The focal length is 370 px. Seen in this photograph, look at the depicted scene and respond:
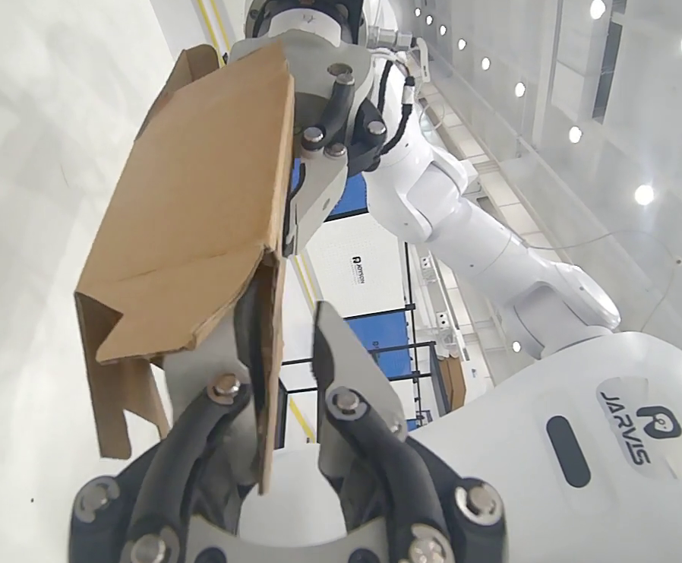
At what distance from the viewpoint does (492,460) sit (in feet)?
1.295

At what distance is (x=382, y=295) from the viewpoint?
4.073 meters

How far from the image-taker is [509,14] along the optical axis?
518.2 cm

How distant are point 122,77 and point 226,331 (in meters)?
0.436

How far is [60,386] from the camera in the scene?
0.236 metres

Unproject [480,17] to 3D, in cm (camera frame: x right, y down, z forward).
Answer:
(204.4, -388.3, 572.2)

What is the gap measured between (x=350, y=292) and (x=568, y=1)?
4016mm

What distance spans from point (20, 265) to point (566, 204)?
19.040ft

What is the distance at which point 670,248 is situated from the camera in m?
3.833

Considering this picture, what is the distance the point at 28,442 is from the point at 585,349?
0.536 metres

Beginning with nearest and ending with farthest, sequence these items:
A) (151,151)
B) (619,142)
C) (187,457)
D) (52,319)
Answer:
(187,457) → (151,151) → (52,319) → (619,142)

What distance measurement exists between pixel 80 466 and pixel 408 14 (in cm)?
797.3

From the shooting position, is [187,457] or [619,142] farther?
[619,142]

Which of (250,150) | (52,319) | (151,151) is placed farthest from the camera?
(52,319)

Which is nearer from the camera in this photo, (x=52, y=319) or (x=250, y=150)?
(x=250, y=150)

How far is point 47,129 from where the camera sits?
267 mm

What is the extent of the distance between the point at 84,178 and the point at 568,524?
1.762 feet

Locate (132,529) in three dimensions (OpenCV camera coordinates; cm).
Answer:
(-3.5, 4.3, 5.4)

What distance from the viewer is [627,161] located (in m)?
4.116

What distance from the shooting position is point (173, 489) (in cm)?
6.1

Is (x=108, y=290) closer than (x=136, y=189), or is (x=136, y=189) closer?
(x=108, y=290)

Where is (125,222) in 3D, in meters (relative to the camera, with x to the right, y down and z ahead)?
(-0.071, -0.020, 0.114)

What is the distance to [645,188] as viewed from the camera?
3.966 meters
